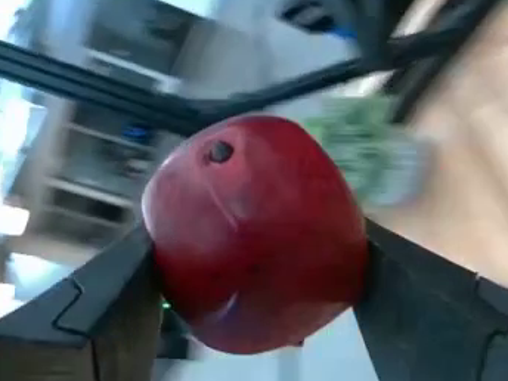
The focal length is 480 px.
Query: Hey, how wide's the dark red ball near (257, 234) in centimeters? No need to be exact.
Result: approximately 4 centimetres
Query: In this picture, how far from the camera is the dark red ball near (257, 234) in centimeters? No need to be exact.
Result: approximately 8 centimetres
